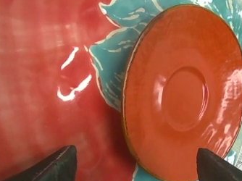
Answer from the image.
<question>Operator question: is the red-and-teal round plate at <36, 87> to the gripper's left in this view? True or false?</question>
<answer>True</answer>
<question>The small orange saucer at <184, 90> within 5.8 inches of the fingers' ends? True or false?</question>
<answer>True</answer>
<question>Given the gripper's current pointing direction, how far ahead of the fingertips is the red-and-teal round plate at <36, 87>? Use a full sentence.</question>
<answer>The red-and-teal round plate at <36, 87> lies ahead of the gripper tips, along the gripper axis, by 0.7 inches.</answer>
